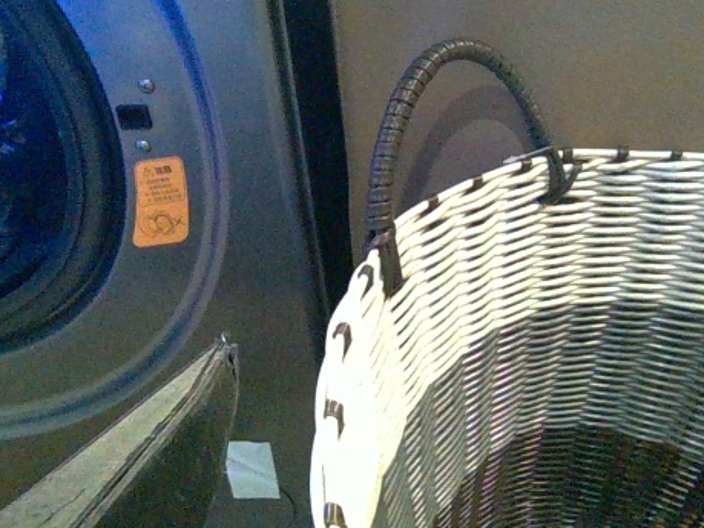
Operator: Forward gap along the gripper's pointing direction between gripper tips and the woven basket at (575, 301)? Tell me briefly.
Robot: 266 mm from the fingertips.
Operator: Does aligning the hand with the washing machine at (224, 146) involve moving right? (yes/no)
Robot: no
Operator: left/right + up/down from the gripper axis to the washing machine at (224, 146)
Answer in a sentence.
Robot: Shift 127 mm left and 77 mm down.
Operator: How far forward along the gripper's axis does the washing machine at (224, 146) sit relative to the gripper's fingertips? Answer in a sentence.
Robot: The washing machine at (224, 146) is 258 mm ahead.
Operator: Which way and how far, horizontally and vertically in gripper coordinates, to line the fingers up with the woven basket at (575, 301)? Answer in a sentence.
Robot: The gripper should go 99 mm right and 199 mm down.
